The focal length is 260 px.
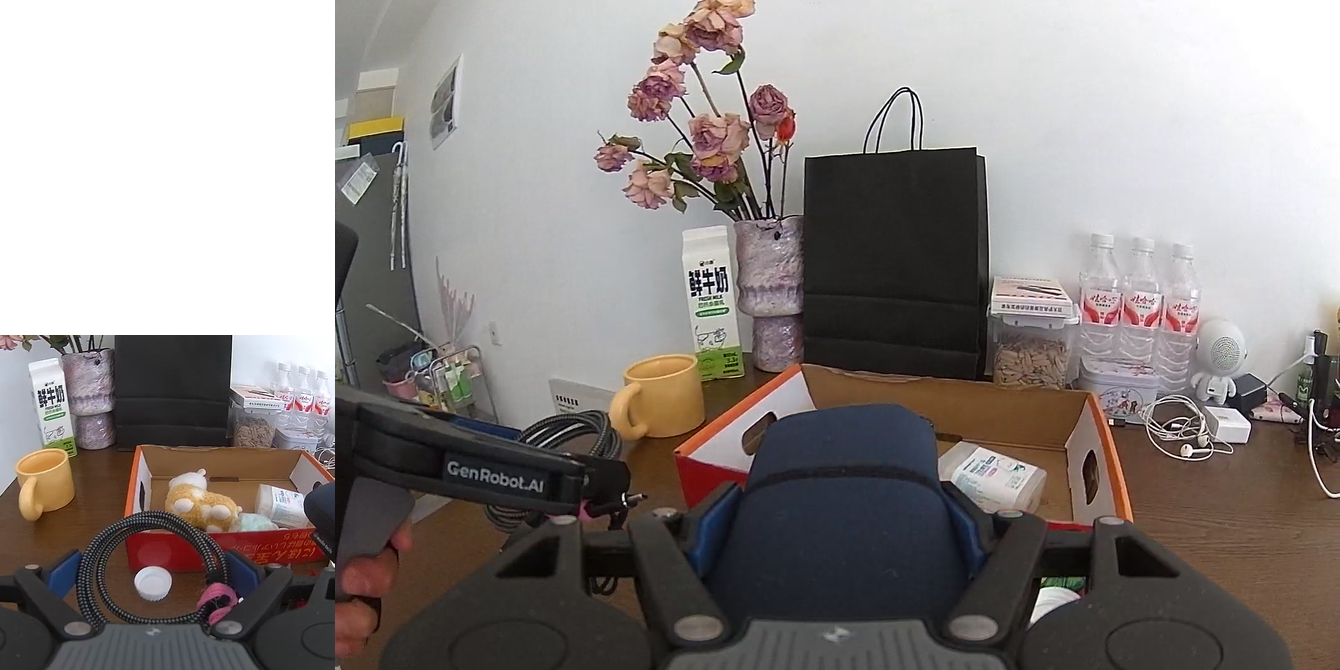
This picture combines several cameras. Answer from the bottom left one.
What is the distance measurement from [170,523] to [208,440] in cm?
46.4

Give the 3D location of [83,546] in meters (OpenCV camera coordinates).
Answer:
(-0.115, 0.063, 0.340)

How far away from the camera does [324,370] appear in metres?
0.557

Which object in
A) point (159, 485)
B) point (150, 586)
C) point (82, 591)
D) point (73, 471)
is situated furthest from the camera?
point (73, 471)

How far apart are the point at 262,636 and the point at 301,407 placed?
2.227ft

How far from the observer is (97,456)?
57.5 centimetres

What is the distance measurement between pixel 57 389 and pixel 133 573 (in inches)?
16.21

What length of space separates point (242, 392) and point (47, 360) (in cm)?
43.8

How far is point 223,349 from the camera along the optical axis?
458 millimetres

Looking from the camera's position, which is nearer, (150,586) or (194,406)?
(150,586)

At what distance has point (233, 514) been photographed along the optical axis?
0.336 metres

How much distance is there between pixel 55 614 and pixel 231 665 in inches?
1.94

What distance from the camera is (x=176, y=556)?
28.6 centimetres

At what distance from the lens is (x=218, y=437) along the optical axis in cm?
57.3

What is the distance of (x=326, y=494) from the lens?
16.4 centimetres

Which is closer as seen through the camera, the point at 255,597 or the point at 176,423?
the point at 255,597

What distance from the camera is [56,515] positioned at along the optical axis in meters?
0.395

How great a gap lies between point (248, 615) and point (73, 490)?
16.41 inches

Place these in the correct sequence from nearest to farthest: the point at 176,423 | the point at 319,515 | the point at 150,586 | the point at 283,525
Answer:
the point at 319,515 < the point at 150,586 < the point at 283,525 < the point at 176,423

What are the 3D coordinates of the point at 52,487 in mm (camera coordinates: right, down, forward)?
(-183, -23, 380)

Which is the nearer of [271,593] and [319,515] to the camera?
[271,593]

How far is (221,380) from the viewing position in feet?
1.631

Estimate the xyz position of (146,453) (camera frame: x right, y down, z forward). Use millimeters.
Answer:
(-38, -87, 454)
